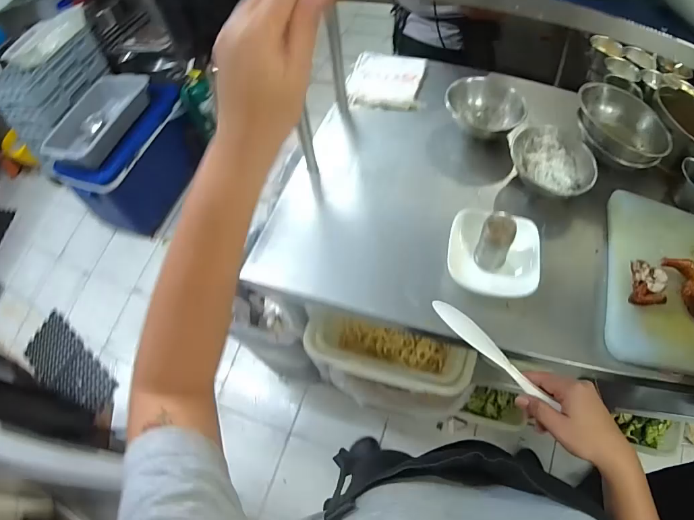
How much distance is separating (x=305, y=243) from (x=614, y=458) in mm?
600

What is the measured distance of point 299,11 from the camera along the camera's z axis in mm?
229

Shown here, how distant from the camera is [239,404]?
1393 millimetres

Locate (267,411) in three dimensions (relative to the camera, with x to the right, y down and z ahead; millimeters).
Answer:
(-277, 539, 1381)

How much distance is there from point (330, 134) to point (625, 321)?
681 millimetres

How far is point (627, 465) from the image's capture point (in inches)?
11.53

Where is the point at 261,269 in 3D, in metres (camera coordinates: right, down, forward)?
(-0.148, 0.018, 0.713)

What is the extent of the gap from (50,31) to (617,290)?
2249 mm

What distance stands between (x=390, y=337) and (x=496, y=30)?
0.974 meters

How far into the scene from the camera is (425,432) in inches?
52.11

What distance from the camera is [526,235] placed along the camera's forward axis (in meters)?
0.630

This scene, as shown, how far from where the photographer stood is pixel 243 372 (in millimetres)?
1497

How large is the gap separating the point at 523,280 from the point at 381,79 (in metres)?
0.587

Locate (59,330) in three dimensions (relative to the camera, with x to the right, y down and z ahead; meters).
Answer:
(-1.362, 0.360, 1.612)

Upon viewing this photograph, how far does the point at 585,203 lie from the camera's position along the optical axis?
2.384 ft

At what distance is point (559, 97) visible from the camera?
1.524 metres

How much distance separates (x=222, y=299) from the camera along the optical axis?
300 mm
